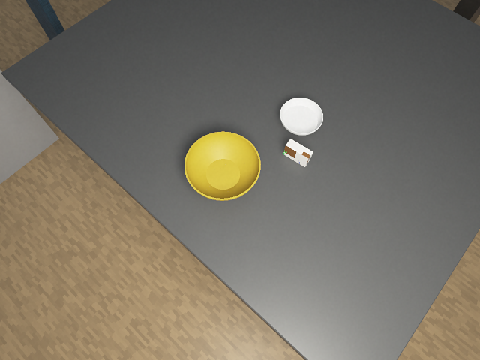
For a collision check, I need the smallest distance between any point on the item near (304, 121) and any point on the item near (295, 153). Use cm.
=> 3.1
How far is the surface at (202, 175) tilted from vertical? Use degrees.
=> 55
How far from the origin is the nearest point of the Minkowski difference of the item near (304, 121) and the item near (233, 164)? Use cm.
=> 10.6
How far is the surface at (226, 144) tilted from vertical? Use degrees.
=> 42
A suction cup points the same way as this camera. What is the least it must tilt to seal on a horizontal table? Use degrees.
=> 24
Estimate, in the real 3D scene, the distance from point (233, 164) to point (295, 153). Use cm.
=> 14.0
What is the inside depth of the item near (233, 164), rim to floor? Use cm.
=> 4.8
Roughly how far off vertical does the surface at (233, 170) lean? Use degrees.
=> 90
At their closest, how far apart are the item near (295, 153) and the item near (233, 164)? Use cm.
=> 6.8
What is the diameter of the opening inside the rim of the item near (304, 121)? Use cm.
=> 9.9
